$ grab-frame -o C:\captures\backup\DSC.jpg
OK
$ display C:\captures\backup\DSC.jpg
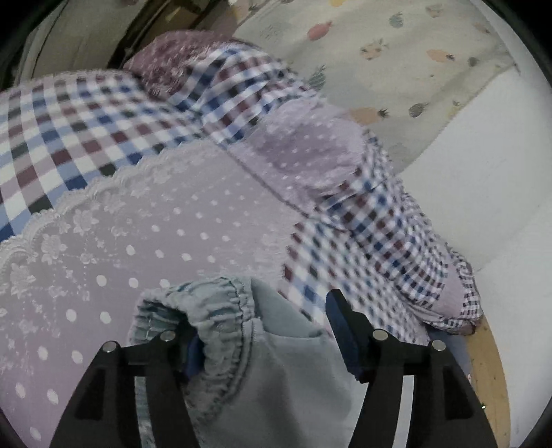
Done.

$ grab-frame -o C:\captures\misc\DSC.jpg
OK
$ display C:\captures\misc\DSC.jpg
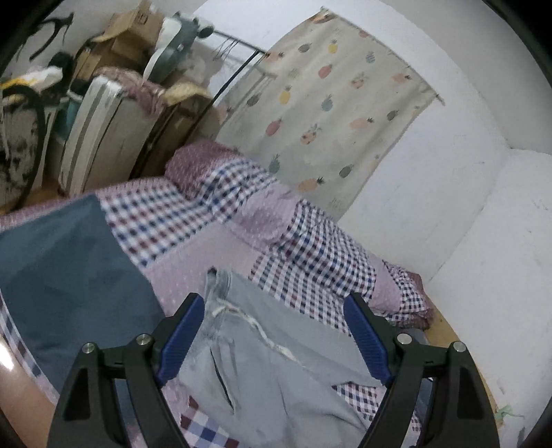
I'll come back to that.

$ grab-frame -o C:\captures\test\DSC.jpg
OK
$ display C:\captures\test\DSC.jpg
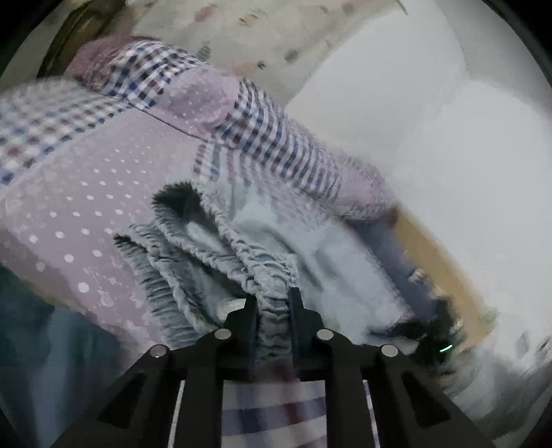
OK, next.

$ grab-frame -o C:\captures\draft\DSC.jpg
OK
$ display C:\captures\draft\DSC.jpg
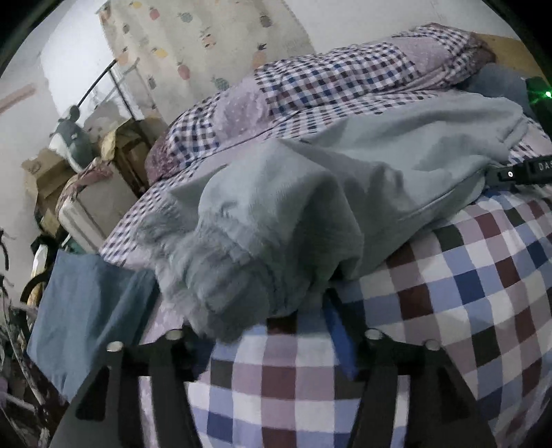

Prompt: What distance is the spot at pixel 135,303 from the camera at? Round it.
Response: 20 centimetres

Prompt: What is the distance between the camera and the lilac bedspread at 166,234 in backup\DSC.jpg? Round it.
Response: 20 centimetres

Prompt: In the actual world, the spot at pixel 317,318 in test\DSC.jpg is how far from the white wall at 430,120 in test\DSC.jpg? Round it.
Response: 216 centimetres

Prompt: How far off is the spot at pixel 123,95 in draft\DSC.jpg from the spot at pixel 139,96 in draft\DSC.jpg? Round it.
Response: 17 centimetres

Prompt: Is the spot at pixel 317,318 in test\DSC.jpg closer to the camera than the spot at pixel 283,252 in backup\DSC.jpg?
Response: yes

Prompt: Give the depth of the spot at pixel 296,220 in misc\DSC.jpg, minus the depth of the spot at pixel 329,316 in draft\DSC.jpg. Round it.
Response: 92 centimetres

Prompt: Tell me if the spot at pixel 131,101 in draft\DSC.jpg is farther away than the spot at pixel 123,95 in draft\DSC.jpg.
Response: yes

